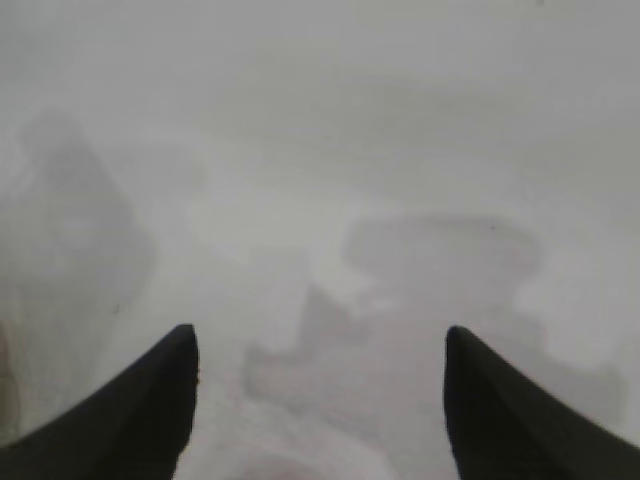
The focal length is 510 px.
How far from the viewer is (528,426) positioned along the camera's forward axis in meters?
0.08

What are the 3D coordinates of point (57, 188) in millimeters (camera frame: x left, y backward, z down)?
(146, -285, -22)

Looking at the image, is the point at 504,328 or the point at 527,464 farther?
the point at 504,328

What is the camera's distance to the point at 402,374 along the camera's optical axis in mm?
225

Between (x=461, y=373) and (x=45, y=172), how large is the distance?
0.870 ft

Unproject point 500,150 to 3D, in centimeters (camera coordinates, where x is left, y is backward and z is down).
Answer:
(-8.0, -23.4, -3.6)

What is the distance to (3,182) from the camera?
0.964ft

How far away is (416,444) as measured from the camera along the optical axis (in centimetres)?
21.9

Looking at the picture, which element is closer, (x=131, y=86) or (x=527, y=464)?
(x=527, y=464)

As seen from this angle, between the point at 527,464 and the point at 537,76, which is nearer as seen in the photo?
the point at 527,464

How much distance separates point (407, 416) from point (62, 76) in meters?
0.26

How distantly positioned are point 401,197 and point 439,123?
3.9 centimetres

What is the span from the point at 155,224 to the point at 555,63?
20.8 cm

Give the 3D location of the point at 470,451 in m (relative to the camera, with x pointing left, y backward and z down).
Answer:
(-0.030, -0.104, 0.045)

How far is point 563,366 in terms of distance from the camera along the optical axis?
0.699 feet

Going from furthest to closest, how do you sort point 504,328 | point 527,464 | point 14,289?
point 14,289 > point 504,328 > point 527,464

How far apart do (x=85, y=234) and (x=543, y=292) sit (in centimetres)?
22.9

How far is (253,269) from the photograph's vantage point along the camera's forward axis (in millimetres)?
250

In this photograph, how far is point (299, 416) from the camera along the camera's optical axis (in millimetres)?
232

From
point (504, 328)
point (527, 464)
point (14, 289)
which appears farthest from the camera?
point (14, 289)

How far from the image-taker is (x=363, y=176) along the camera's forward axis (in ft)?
0.81

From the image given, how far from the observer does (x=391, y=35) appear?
255 millimetres

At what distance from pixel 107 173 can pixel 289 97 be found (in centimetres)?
10.7
